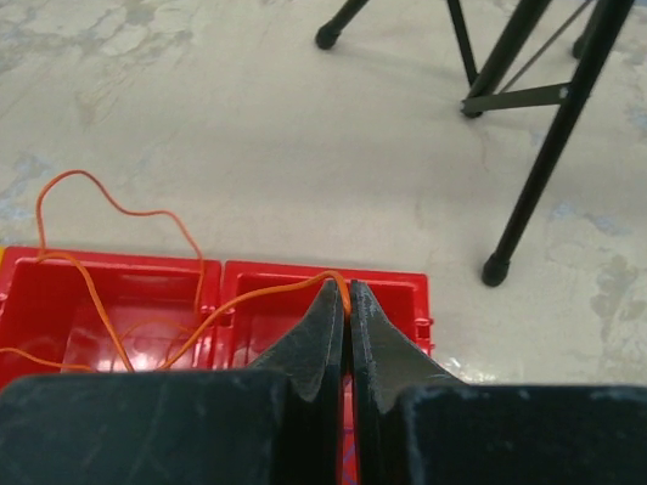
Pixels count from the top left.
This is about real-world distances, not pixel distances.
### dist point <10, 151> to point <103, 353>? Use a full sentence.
In the real scene, point <10, 151> and point <103, 353> are separated by 18.1 cm, point to point.

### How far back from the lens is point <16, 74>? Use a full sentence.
The range from the camera to point <16, 74> is 40.6 cm.

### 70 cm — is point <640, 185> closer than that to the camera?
Yes

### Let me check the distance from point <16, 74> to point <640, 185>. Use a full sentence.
Measured point to point, point <16, 74> and point <640, 185> are 54.3 cm apart.

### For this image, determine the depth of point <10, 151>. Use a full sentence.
The image puts point <10, 151> at a depth of 38.2 cm.

